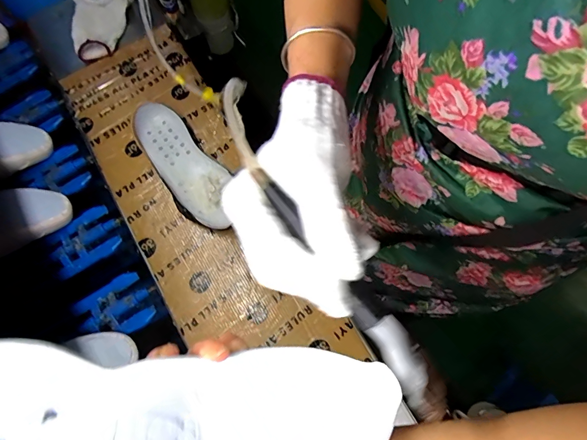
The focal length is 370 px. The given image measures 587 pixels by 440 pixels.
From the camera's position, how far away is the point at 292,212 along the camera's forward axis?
0.703ft

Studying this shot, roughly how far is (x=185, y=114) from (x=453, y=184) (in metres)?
0.494

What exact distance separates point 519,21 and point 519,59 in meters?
0.016

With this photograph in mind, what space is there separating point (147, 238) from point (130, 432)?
1.485ft

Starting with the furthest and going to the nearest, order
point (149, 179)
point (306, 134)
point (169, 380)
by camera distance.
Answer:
point (149, 179), point (306, 134), point (169, 380)

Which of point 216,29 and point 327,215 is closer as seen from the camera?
point 327,215

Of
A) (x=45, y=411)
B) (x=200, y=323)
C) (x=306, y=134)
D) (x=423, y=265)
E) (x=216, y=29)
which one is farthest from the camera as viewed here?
(x=216, y=29)

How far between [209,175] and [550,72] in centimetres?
50.1

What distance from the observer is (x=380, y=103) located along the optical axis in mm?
354

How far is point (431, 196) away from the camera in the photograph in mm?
356

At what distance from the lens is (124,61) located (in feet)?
2.179

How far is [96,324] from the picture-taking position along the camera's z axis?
60.0 cm

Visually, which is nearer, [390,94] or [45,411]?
[45,411]

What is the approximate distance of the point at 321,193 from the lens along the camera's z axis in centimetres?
21.0

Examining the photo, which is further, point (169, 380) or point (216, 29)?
point (216, 29)

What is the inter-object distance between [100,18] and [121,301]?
0.488 meters

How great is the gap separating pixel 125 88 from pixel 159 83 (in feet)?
0.194

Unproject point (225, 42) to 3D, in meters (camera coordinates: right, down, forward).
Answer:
(-0.153, -0.402, 0.845)

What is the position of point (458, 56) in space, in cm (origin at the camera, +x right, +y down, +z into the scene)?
(8.7, -8.6, 19.6)

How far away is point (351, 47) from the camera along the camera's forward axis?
310mm

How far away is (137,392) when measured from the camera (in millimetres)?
192

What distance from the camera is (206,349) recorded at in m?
0.221

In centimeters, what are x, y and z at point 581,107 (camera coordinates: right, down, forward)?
(12.1, -4.7, 15.7)
